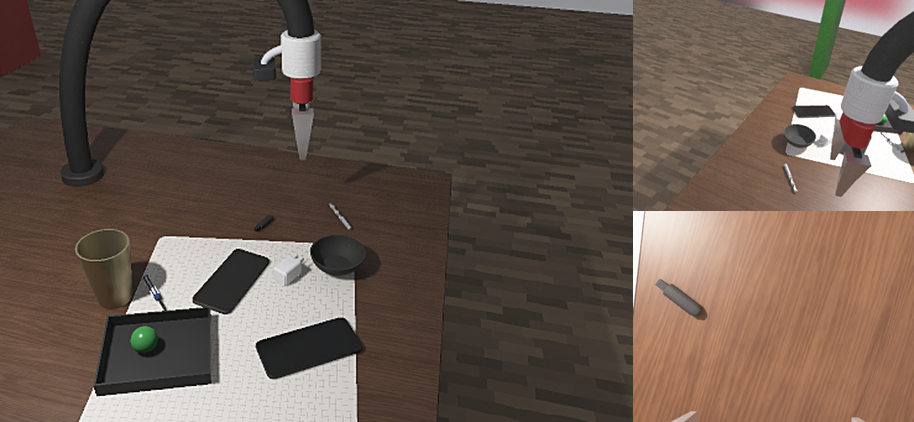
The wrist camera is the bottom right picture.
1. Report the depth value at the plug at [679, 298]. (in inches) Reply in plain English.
The plug at [679, 298] appears at a camera distance of 10.3 inches.
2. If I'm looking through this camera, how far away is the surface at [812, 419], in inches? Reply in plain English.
The surface at [812, 419] has a depth from the camera of 10.9 inches.
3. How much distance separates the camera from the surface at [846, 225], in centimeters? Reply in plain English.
The surface at [846, 225] has a depth from the camera of 26.9 centimeters.
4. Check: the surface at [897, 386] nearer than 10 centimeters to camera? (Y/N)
N
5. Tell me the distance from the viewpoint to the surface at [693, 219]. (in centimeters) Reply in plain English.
Relative to the camera, the surface at [693, 219] sits at a depth of 27.1 centimeters.
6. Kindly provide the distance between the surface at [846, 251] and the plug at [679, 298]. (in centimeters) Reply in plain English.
The segment joining the surface at [846, 251] and the plug at [679, 298] has a length of 18.4 centimeters.
